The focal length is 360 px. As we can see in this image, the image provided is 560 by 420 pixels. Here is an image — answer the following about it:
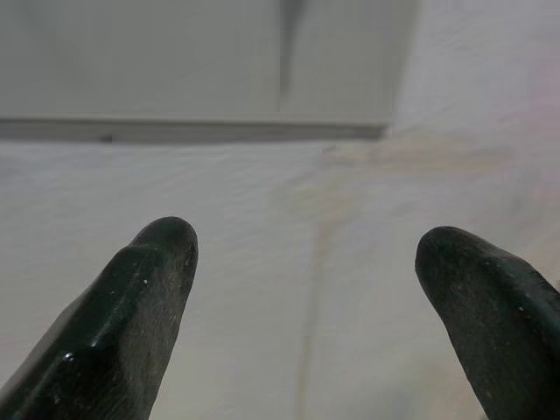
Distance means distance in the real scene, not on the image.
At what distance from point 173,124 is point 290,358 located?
188 millimetres

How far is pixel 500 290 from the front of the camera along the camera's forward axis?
68 mm

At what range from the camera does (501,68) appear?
19.6 centimetres

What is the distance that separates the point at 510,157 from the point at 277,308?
7.20 inches

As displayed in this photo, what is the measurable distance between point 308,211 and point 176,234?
0.126 m

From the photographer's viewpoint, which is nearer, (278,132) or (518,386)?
(518,386)

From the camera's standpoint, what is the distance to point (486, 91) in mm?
200

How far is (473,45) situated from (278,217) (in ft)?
0.446

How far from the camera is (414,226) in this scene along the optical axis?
0.237 meters

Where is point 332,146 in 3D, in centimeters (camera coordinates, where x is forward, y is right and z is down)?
(18.8, 2.6, -3.3)

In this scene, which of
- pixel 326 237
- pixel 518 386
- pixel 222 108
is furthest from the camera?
pixel 326 237

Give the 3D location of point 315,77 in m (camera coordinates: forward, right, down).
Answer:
(0.164, 0.015, -0.061)

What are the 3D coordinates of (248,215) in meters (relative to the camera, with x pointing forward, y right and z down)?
(0.195, -0.018, 0.004)

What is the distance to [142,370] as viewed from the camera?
0.061m

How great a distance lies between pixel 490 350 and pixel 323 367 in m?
0.232

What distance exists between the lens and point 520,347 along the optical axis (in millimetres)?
62

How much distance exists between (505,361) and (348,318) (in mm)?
202

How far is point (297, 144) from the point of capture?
0.181 meters

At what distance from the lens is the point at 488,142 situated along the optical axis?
22.1cm

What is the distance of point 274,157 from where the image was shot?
0.595 ft

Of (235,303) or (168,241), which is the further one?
(235,303)

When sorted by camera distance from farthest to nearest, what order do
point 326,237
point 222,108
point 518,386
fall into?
point 326,237
point 222,108
point 518,386
